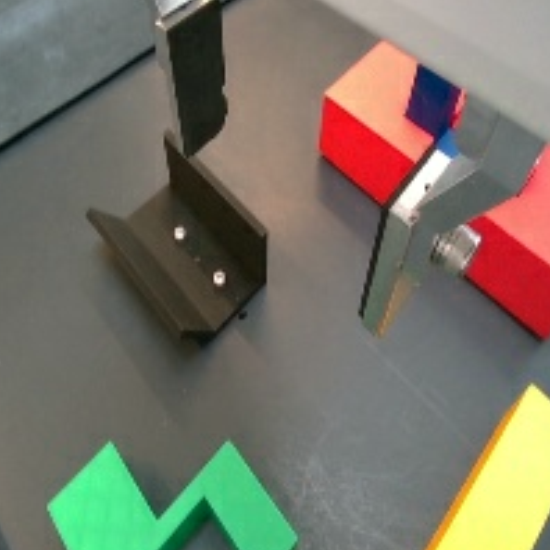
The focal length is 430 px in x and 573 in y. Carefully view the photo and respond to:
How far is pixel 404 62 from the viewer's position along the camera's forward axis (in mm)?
415

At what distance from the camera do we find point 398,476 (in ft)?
0.950

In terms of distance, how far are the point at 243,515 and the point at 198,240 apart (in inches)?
7.23

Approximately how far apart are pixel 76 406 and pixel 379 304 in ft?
0.825

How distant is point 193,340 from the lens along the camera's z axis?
0.331m

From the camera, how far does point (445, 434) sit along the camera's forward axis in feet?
0.998

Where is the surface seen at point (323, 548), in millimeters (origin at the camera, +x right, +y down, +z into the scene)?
(30, 129, 267)

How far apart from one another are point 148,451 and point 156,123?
10.29 inches

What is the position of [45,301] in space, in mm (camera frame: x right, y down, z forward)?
(-186, 16, 343)

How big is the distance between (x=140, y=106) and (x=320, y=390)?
299mm

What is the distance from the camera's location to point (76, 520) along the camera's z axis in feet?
0.786

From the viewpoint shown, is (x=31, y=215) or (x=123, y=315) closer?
(x=123, y=315)

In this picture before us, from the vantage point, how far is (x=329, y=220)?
0.392 meters

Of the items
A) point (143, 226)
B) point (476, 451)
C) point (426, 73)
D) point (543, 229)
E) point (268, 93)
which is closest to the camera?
point (476, 451)

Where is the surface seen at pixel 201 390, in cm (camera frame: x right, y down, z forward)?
(-5.4, 6.3, 31.3)

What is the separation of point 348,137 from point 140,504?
0.922 feet

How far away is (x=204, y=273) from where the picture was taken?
0.354 meters

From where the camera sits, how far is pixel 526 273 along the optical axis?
323 millimetres

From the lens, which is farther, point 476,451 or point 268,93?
point 268,93

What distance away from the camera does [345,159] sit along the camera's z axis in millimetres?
407

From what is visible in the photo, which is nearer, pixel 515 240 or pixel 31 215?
pixel 515 240

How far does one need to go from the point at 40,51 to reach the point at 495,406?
1.579 ft

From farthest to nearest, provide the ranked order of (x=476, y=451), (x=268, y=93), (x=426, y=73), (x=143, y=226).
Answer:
1. (x=268, y=93)
2. (x=143, y=226)
3. (x=426, y=73)
4. (x=476, y=451)
